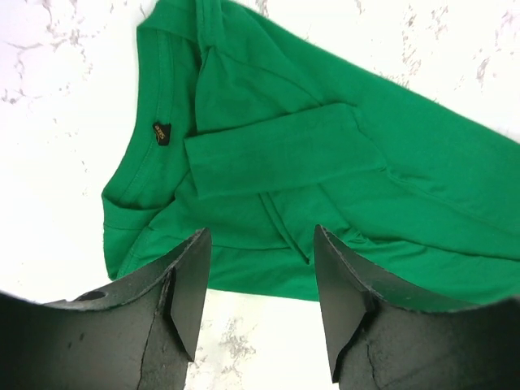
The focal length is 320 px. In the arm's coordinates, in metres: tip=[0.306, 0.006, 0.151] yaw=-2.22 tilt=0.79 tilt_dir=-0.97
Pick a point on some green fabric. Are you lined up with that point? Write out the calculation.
Green fabric: pixel (293, 140)
Where the gripper would land, going straight down: (214, 196)
Gap right in the picture ~ 0.073 m
Gap up in the picture ~ 0.049 m
Picture right, in the arm's axes = (cos(yaw), sin(yaw)) = (cos(-2.22), sin(-2.22)) = (-0.605, -0.797)
Picture up, in the arm's axes = (-sin(yaw), cos(yaw)) = (0.797, -0.605)
Move = gap right * picture right + gap up * picture up = 0.073 * (-0.605, -0.797) + 0.049 * (0.797, -0.605) = (-0.005, -0.088) m
Target = tip + move = (0.306, 0.006) + (-0.005, -0.088) = (0.301, -0.082) m
Length of the move = sqrt((-0.005)**2 + (-0.088)**2) = 0.088 m
Lined up (within 0.02 m)? 0.088 >= 0.02, so no
